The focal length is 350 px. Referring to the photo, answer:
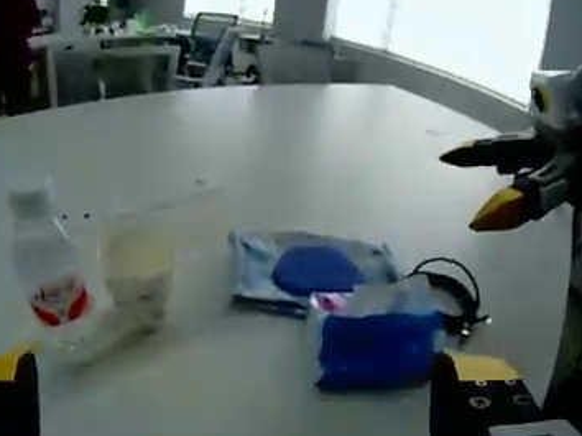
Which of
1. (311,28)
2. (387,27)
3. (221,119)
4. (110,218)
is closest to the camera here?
(110,218)

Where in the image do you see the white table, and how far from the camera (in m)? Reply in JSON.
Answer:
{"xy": [235, 145], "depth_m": 0.698}

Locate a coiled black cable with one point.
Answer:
(452,285)

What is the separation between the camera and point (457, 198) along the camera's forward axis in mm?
638

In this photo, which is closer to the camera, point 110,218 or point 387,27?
point 110,218

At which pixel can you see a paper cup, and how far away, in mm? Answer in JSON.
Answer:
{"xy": [138, 269], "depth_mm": 283}

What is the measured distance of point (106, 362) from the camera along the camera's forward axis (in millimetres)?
282

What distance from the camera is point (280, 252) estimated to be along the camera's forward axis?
1.425 feet

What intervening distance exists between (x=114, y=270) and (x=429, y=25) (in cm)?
272.8

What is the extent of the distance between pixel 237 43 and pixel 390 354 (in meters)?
2.29

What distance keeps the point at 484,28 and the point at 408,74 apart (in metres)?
0.73

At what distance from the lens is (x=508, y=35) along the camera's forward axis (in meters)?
1.76

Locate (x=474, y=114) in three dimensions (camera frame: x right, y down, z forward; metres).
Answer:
(1.292, -0.685, 2.111)

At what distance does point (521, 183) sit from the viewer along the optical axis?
25.8cm

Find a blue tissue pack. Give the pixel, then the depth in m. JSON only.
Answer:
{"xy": [375, 343], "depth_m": 0.310}

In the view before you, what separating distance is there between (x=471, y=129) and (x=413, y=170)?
21.67 inches

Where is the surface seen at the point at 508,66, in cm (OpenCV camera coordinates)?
(150.1, -96.6, 185.4)

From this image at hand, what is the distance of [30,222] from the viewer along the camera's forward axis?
0.630ft

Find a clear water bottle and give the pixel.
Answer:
(46, 269)

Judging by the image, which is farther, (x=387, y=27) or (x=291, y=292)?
(x=387, y=27)

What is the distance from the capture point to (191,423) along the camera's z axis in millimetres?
254

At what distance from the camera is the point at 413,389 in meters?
0.31
